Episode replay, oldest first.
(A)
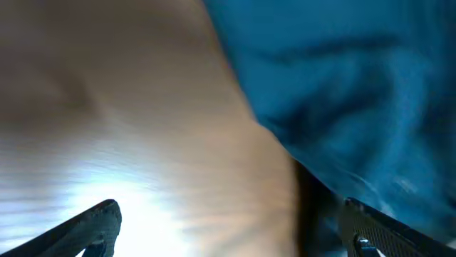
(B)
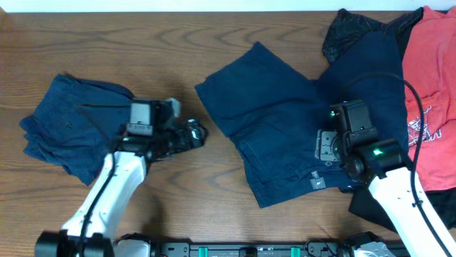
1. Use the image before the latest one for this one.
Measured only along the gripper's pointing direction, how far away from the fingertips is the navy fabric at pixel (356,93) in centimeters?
That'd be 17.2 centimeters.
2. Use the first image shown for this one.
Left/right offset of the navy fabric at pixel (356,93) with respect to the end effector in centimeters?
Roughly 13.9 centimeters to the right for the navy fabric at pixel (356,93).
